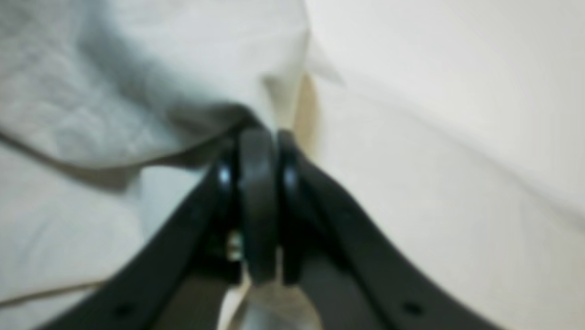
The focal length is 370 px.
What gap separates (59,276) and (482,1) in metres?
0.259

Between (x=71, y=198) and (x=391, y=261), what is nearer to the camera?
(x=391, y=261)

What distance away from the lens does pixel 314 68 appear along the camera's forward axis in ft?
0.636

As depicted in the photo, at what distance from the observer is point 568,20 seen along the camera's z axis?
0.214 m

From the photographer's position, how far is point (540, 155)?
0.216 meters

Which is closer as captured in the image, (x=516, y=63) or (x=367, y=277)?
(x=367, y=277)

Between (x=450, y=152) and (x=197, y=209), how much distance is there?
6.51 inches

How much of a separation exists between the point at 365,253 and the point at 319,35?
5.80 inches

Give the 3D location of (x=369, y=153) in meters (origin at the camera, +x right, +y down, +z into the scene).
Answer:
(0.041, -0.006, 0.202)

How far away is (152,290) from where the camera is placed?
61mm

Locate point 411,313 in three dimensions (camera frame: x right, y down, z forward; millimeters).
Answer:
(18, 23, 56)

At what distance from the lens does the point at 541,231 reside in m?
0.220

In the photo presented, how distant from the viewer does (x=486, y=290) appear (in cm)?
21.7

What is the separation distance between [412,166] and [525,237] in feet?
0.270

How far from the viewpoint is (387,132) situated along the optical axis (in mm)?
202

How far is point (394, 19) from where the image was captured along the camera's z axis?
198mm

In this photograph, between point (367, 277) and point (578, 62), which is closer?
point (367, 277)

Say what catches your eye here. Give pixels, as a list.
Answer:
- t-shirt [43, 103]
